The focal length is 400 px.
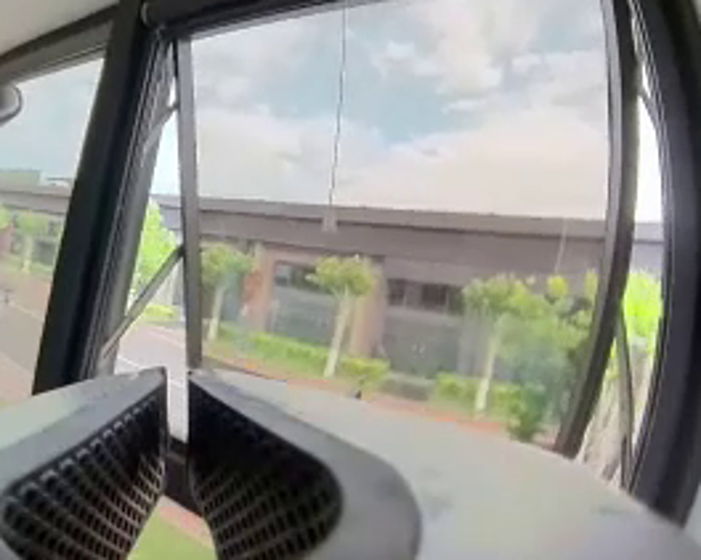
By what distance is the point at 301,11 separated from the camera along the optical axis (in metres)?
0.604

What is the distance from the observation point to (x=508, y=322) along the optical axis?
61.6 cm

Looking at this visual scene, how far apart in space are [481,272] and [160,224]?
547 mm

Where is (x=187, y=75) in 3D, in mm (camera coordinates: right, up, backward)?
(-297, 399, -672)

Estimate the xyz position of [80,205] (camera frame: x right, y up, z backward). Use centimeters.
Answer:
(-47.5, 11.9, -60.2)

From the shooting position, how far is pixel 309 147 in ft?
2.157

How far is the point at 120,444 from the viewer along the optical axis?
0.081m

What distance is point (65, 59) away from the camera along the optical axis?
746mm

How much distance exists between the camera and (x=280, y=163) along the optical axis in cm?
66.8

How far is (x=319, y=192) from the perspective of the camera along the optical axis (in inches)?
26.00

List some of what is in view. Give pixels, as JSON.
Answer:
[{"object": "cord", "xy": [341, 126]}]

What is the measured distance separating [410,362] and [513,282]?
0.184m

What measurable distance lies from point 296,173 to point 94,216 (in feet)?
1.209

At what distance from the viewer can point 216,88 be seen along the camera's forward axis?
0.679 metres

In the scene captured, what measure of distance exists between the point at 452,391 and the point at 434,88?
44.3 cm
